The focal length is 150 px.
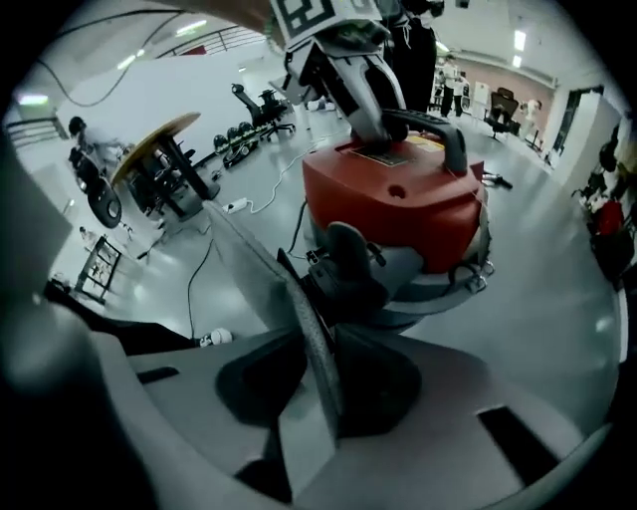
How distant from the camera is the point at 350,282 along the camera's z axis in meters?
0.12

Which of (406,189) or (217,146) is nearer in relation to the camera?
(406,189)

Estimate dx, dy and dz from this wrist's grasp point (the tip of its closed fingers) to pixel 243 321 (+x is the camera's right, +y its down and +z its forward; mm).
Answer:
(-293, 232, 420)

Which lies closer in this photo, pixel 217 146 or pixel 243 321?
pixel 243 321

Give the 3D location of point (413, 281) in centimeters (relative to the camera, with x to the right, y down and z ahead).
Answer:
(9.0, 3.0, 12.8)

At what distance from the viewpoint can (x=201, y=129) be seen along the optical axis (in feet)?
7.73

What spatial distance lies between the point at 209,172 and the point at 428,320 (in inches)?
119.82

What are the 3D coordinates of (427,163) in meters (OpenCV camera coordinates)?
(0.105, -0.083, 0.115)

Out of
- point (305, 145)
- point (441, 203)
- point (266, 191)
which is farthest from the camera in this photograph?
point (305, 145)

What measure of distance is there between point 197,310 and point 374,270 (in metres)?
0.85

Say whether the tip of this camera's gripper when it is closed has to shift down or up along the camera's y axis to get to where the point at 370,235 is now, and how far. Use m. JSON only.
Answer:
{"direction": "up", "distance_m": 0.064}

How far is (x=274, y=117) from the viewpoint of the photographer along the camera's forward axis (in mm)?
1975

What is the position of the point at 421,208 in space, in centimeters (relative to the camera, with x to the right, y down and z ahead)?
(7.0, -2.8, 8.9)

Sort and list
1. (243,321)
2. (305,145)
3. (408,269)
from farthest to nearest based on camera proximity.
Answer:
(305,145)
(243,321)
(408,269)

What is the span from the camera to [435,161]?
11.6cm

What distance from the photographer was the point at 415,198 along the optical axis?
0.09 m

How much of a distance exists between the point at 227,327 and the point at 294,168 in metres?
1.22

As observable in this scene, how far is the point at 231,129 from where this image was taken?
2.71 metres

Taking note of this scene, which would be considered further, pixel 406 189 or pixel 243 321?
pixel 243 321

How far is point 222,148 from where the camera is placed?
276.0 centimetres

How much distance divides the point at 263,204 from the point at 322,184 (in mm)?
946

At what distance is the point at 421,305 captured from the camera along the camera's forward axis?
0.478 feet

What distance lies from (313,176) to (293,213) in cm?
71.7

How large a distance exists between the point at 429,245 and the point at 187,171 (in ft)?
5.76

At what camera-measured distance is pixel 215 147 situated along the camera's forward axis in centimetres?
266.3

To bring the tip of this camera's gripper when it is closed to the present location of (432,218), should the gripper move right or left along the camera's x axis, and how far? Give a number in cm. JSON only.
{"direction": "right", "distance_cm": 8.8}

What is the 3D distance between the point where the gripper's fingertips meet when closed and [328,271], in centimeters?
4.2
